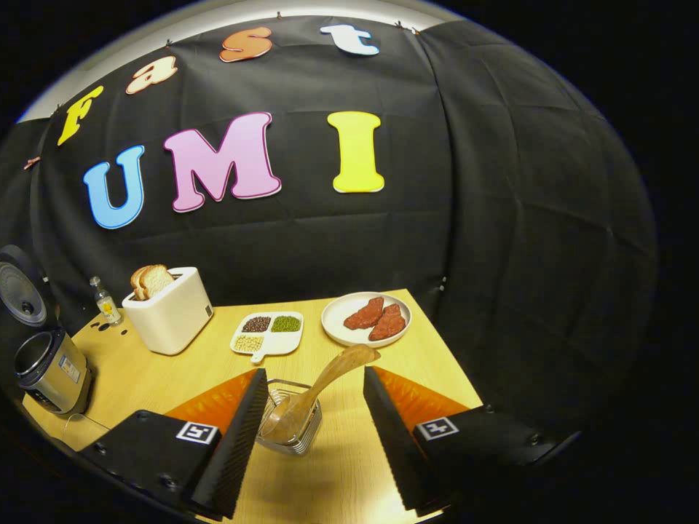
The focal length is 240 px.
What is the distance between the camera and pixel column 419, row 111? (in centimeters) I'd estimate 63.9 centimeters.
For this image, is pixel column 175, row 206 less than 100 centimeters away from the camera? yep
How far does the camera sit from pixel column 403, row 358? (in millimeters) The camera is 384 millimeters from pixel column 403, row 358.
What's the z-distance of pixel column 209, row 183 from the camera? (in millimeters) Somewhere near 573 millimeters.
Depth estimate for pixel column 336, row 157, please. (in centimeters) Roughly 64.2 centimeters.
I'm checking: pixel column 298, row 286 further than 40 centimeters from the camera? yep
